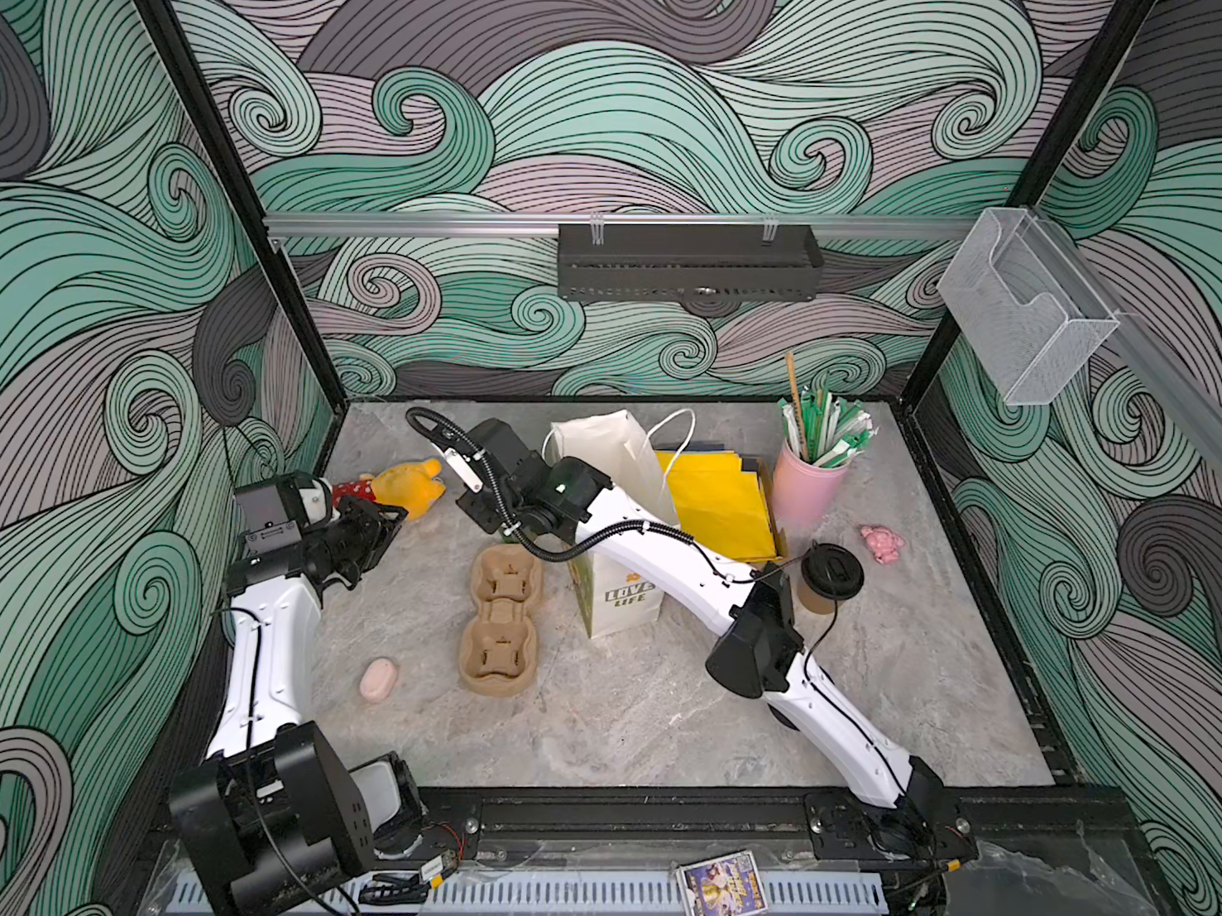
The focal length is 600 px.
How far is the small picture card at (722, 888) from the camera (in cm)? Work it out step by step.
Physical span ≈ 9.7 cm
Edges: (681, 897), (763, 880)
Span in pixels = √((763 - 681)² + (897 - 880)²) = 84 px
Distance = focal length × physical span / span in pixels = 600 × 9.7 / 84 = 69.3 cm
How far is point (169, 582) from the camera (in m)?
0.796
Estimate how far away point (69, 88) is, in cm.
64.1
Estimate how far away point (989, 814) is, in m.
0.757
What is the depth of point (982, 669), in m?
0.882
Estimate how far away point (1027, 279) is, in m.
0.939
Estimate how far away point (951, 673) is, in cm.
87.6
